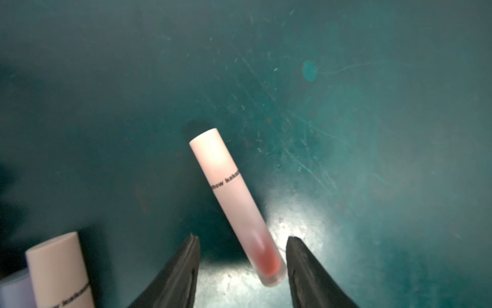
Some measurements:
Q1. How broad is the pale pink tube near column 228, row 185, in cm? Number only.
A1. 1.8

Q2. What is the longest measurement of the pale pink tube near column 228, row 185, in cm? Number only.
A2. 9.0

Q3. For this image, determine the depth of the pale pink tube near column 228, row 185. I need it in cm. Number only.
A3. 9.9

